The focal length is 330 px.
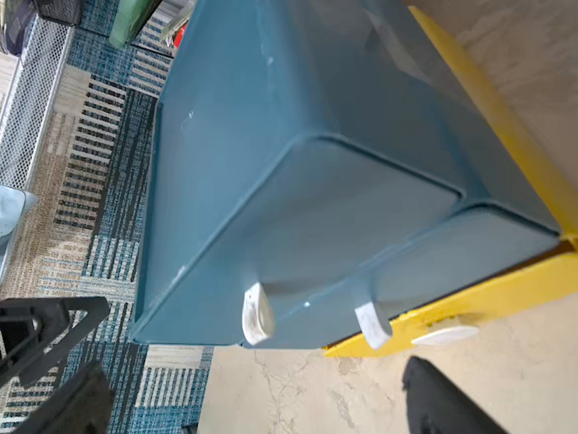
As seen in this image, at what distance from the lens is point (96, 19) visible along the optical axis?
20.55 inches

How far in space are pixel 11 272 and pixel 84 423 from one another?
0.573m

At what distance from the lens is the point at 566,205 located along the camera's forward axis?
191 mm

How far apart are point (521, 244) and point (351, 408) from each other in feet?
0.823

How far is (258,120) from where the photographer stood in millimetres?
105

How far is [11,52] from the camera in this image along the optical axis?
35.1cm

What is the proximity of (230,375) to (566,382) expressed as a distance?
17.70 inches

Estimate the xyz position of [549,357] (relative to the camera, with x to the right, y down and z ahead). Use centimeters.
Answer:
(15.9, 7.9, 23.0)

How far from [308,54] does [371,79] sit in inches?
1.22

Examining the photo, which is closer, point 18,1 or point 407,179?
point 407,179

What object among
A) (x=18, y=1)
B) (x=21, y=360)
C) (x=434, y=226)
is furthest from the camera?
(x=18, y=1)

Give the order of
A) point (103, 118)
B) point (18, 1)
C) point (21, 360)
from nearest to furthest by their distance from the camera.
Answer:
point (21, 360) < point (18, 1) < point (103, 118)

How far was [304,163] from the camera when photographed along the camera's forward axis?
3.65 inches

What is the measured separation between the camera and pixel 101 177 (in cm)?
55.2

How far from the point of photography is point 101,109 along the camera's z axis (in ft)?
1.777

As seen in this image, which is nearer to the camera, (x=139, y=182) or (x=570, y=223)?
(x=570, y=223)

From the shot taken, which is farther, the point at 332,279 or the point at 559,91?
the point at 559,91

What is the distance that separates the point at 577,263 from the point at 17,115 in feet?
2.082

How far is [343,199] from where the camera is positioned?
110 millimetres

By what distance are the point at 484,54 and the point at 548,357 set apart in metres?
0.219

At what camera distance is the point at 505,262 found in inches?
6.90

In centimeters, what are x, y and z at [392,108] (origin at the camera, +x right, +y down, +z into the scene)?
(3.6, -3.6, 11.9)

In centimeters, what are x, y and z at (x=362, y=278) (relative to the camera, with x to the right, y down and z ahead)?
(3.5, 2.7, 16.8)
